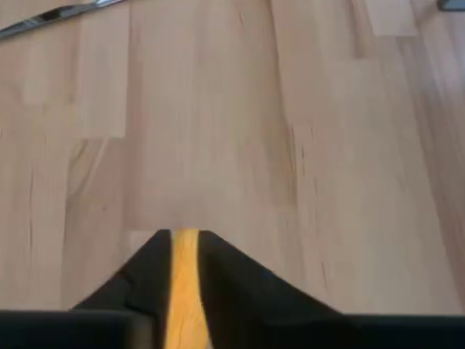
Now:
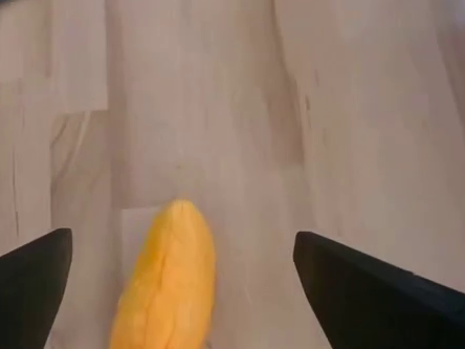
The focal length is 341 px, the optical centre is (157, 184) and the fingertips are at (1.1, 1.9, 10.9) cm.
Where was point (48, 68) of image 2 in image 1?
[72, 96]
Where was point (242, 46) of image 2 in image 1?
[248, 98]
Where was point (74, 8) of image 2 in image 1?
[100, 44]
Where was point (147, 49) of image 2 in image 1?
[163, 90]
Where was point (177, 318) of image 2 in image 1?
[182, 336]
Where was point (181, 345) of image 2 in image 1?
out of view
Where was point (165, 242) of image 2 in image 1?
[175, 266]
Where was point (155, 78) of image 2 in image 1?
[169, 116]
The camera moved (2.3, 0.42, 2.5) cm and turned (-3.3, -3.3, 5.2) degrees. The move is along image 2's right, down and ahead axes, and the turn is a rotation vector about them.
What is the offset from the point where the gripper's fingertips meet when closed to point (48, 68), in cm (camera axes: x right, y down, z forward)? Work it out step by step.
In image 1: (72, 96)
Lens distortion: small
With the camera's turn undone = (72, 96) rotated by (3.3, 3.3, -5.2) degrees = (83, 83)
Disparity in x = 83 - 48 = 35 px
Pixels from centre = 83 - 157 = -74 px
Depth = (focal length * move right - pixels from centre * move ahead) / disparity = (341 * 2.3 - (-74) * 2.5) / 35 = (784.3 - (-185)) / 35 = 969.3 / 35 = 27.7 cm
Right of the camera = (x - centre x) * depth / focal length = (48 - 157) * 27.7 / 341 = -8.9 cm
Down from the camera = (y - centre y) * depth / focal length = (68 - 184) * 27.7 / 341 = -9.4 cm
From the fingertips = (right, down, depth) - fingertips = (-8.9, -9.4, 27.7) - (1.1, 1.9, 10.9) = (-10.0, -11.3, 16.8) cm
Between the fingers? no
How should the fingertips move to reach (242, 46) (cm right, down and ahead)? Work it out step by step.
In image 1: (248, 98)
Lens distortion: small
With the camera's turn undone = (248, 98) rotated by (3.3, 3.3, -5.2) degrees = (262, 66)
Disparity in x = 262 - 242 = 20 px
Pixels from centre = 262 - 157 = 105 px
Depth = (focal length * move right - pixels from centre * move ahead) / disparity = (341 * 2.3 - 105 * 2.5) / 20 = (784.3 - 262.5) / 20 = 521.8 / 20 = 26.1 cm
Right of the camera ≈ 6.6 cm
Down from the camera ≈ -10.7 cm
From the fingertips = (right, down, depth) - fingertips = (6.6, -10.7, 26.1) - (1.1, 1.9, 10.9) = (5.5, -12.6, 15.2) cm
Between the fingers? no
